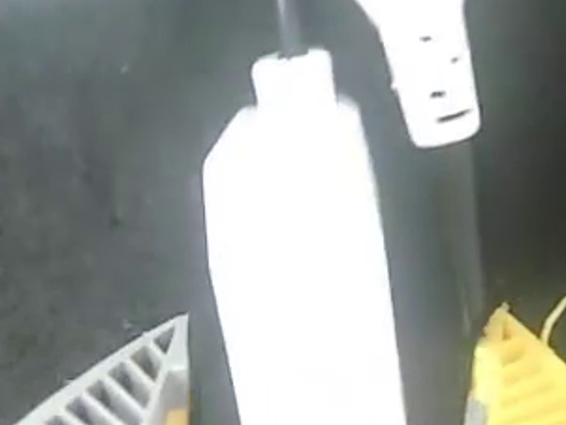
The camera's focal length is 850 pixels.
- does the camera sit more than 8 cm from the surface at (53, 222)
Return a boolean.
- True
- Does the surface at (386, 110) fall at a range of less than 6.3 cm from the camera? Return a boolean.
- False
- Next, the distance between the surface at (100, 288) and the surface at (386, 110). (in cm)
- That's roughly 5.1 cm.
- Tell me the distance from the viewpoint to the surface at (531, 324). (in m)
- I'd estimate 0.133 m.
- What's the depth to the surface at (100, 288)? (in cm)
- 13.1 cm.
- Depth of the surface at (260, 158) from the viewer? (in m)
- I'd say 0.108 m.
